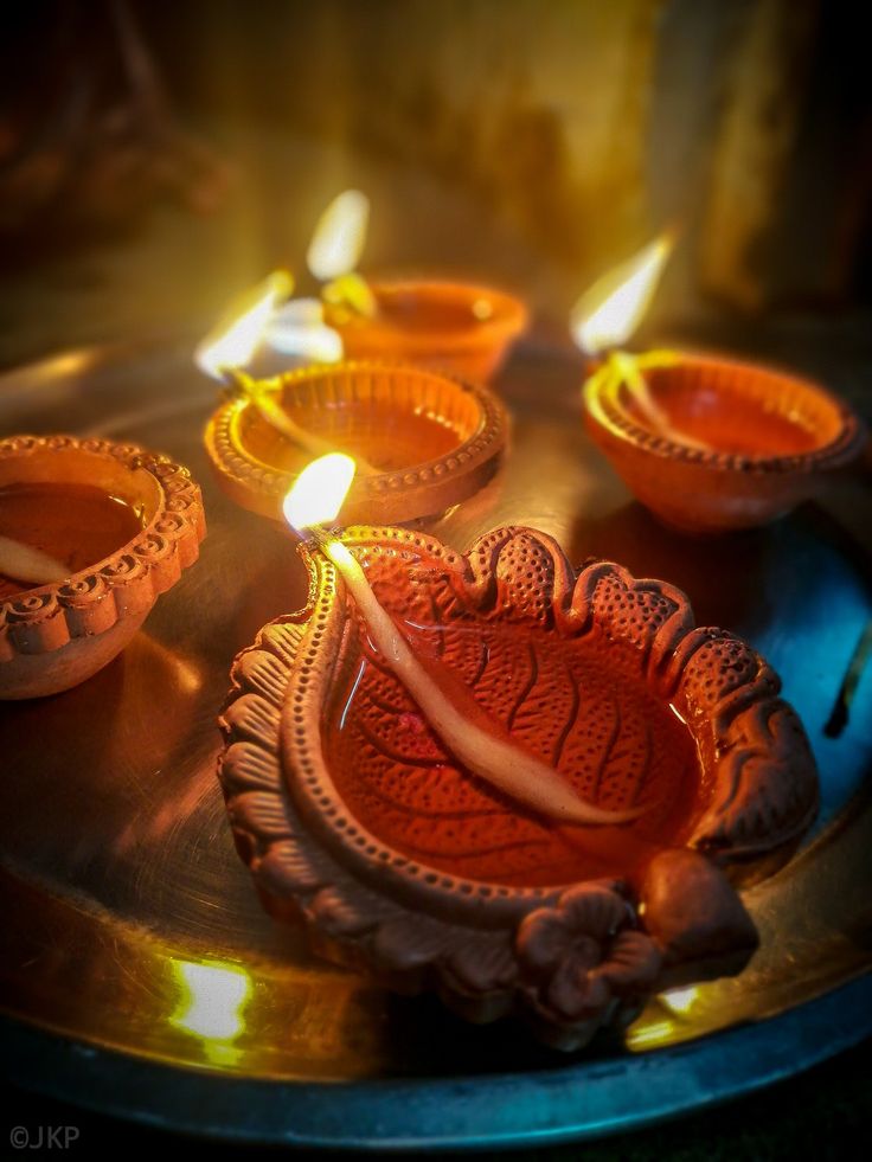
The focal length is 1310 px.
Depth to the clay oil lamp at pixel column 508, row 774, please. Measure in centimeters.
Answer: Its depth is about 19.2 centimeters.
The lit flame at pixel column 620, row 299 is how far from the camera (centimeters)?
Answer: I'd estimate 29.7 centimeters.
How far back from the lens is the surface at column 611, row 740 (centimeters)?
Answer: Maybe 19.9 centimeters.
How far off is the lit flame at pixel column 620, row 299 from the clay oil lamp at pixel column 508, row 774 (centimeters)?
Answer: Close to 14.3 centimeters.
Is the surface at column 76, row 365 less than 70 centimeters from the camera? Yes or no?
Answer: Yes
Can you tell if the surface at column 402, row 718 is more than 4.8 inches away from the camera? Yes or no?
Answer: Yes
